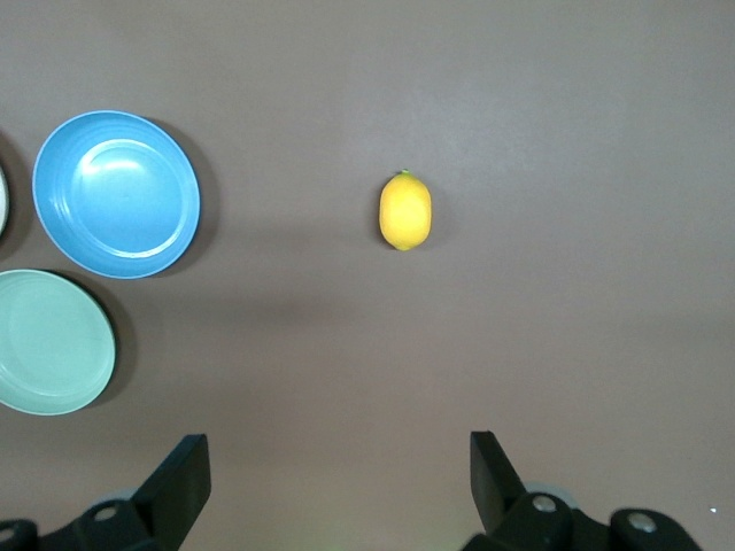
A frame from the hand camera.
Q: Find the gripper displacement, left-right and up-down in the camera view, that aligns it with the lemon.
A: right by 5.2 cm, then up by 10.9 cm
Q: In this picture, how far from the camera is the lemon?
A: 49.3 cm
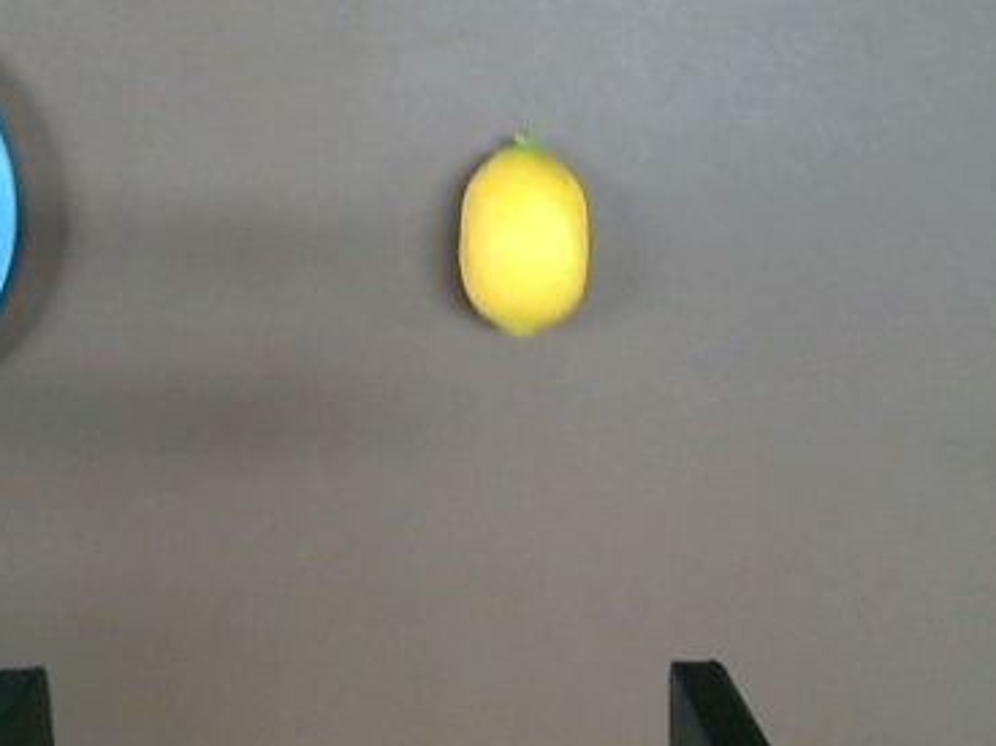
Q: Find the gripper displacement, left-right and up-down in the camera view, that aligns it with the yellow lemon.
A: right by 5.5 cm, then up by 6.1 cm
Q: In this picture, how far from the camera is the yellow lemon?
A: 46.9 cm
